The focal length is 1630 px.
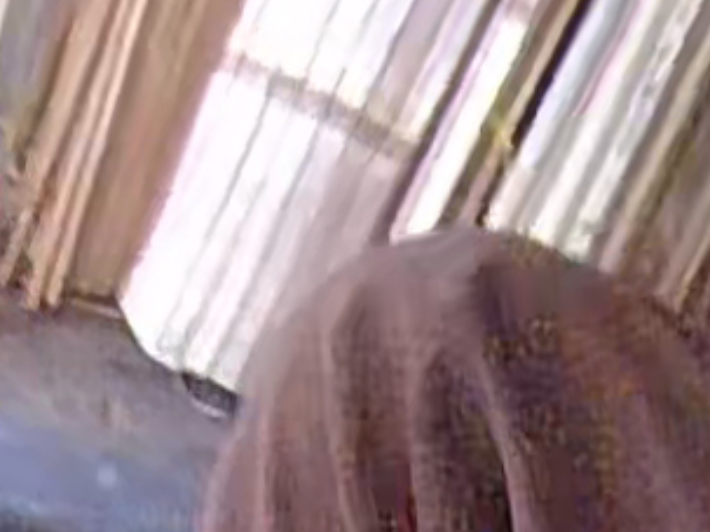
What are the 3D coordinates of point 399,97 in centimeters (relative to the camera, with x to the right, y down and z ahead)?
(2.9, -11.4, 112.2)

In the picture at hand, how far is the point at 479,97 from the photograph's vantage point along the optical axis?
114.6 cm

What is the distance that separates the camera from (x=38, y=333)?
137.4 cm

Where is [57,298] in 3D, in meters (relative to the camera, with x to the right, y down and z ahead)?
(-0.240, 0.026, 1.302)

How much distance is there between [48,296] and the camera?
129.9 centimetres

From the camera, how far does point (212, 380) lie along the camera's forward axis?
47.75 inches

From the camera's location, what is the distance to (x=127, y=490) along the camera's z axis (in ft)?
2.766

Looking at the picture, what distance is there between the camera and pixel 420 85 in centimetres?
113.2

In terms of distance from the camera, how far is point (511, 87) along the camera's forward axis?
1105mm

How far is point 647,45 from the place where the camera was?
1.096 meters

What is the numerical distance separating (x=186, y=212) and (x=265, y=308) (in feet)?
0.299

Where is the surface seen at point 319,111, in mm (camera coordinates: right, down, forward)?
(-24, -104, 1108)

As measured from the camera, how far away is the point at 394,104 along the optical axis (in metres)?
1.123
